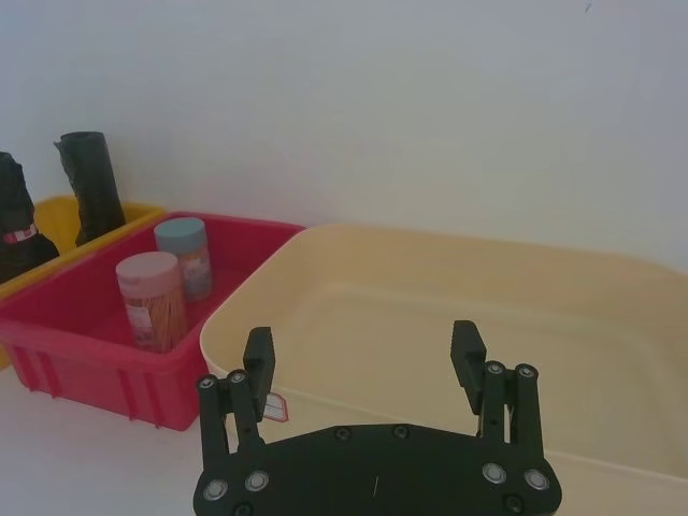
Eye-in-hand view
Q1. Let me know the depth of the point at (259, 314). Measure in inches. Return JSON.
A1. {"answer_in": 14.0}

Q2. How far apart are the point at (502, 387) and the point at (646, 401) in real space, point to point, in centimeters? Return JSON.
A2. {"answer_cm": 26.5}

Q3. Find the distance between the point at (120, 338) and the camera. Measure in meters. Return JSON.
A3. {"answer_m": 0.396}

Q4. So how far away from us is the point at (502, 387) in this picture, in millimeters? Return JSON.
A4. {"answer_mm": 144}

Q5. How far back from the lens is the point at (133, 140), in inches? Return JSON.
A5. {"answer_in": 19.6}

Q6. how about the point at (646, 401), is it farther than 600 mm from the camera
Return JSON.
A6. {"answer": false}

